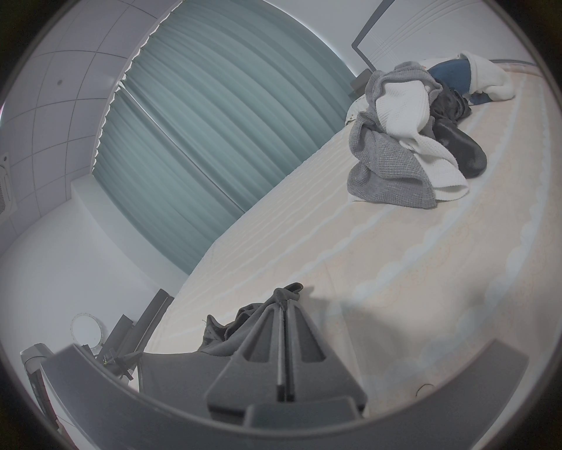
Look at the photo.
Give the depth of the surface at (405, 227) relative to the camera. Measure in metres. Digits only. 0.137
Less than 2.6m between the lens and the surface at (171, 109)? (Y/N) Y
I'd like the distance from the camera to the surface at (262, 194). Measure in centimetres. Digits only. 152.1
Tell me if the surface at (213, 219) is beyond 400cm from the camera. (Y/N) N
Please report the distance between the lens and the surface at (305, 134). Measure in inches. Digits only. 48.7
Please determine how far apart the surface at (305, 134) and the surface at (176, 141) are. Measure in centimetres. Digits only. 132.2
